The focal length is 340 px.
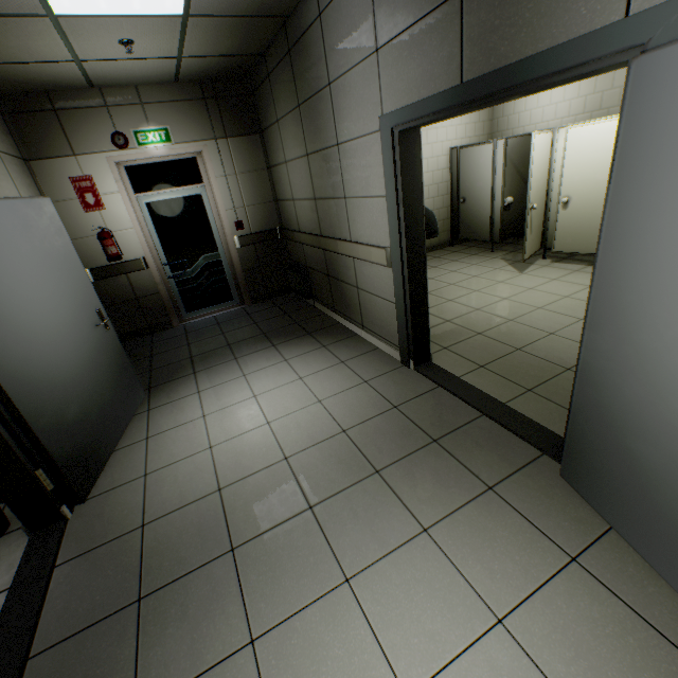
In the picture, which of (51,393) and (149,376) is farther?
(149,376)

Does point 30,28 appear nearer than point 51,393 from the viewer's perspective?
No

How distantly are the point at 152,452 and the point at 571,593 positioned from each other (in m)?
2.96

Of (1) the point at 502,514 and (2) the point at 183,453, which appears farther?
(2) the point at 183,453

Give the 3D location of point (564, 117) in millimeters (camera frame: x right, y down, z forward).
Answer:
(3932, -3877, 5922)

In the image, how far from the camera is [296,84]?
145 inches

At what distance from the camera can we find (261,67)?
438cm

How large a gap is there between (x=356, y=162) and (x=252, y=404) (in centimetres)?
247

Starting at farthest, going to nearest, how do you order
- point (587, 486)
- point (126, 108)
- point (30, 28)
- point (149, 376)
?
point (126, 108) > point (149, 376) > point (30, 28) > point (587, 486)

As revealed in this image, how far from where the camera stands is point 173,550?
2033 millimetres

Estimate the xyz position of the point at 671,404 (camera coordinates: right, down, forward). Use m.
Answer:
(1.28, 0.25, 1.31)

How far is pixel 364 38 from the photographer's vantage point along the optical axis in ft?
8.21

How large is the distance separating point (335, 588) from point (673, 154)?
226cm

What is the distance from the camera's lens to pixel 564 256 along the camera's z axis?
19.0 feet

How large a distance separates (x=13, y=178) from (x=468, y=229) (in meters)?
7.10

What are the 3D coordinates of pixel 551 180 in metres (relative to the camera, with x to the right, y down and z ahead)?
(3.32, -2.47, 5.30)

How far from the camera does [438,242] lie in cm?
754

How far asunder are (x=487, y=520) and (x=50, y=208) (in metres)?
3.97

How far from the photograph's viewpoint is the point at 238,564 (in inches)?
74.7

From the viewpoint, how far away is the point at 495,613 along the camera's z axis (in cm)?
151

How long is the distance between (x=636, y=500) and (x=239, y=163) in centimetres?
590

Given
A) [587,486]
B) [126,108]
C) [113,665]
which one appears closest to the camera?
[113,665]

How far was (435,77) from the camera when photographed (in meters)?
2.06
